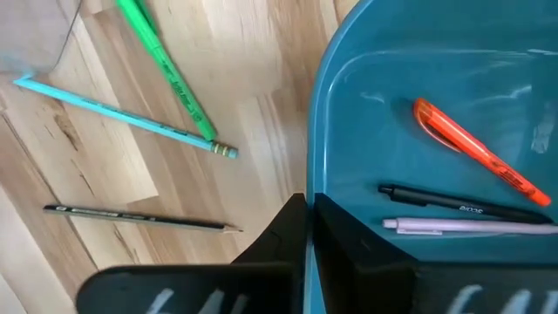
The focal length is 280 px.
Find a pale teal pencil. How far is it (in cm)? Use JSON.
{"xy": [84, 103], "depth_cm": 21.8}
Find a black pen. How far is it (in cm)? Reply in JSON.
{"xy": [407, 195], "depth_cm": 22.8}
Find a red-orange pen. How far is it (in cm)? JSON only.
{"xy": [431, 118], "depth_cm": 20.6}
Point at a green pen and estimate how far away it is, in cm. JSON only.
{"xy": [140, 27], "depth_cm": 19.8}
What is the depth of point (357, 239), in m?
0.069
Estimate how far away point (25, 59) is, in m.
0.214
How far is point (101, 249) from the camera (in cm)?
26.3
